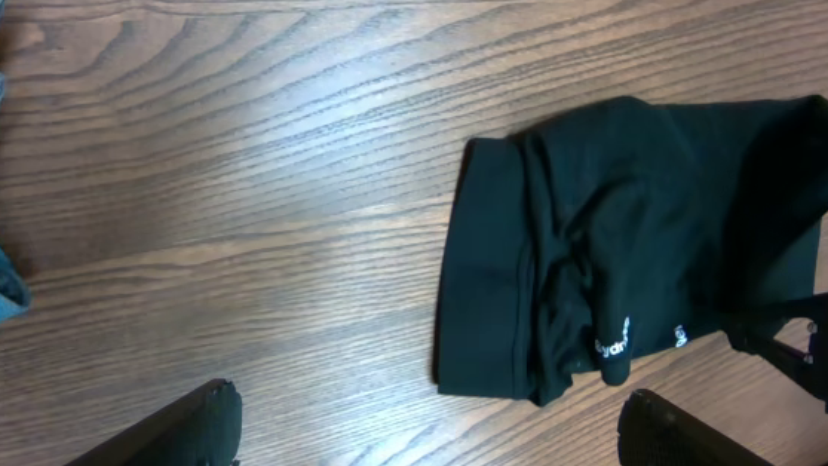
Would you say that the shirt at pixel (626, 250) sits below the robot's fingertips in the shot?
no
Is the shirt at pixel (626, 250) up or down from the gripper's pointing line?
down
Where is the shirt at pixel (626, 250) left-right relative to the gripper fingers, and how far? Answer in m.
right: 0.142 m
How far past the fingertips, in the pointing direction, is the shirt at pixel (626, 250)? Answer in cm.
24.2 cm
